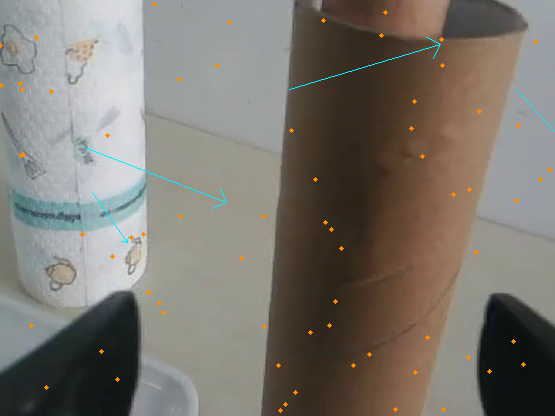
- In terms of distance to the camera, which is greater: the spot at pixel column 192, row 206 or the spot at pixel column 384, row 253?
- Out of the spot at pixel column 192, row 206 and the spot at pixel column 384, row 253, the one further from the camera is the spot at pixel column 192, row 206.
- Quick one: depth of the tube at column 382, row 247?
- In camera coordinates, the tube at column 382, row 247 has a depth of 13.3 centimeters.
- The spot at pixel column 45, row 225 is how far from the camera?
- Seen from the camera, the spot at pixel column 45, row 225 lies at a depth of 37.8 centimeters.
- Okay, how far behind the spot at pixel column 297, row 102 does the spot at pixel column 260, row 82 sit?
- From the viewpoint, the spot at pixel column 260, row 82 is farther than the spot at pixel column 297, row 102 by approximately 43.5 centimeters.
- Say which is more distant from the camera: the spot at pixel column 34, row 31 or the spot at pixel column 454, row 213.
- Given the spot at pixel column 34, row 31 and the spot at pixel column 454, row 213, the farther one from the lens is the spot at pixel column 34, row 31.
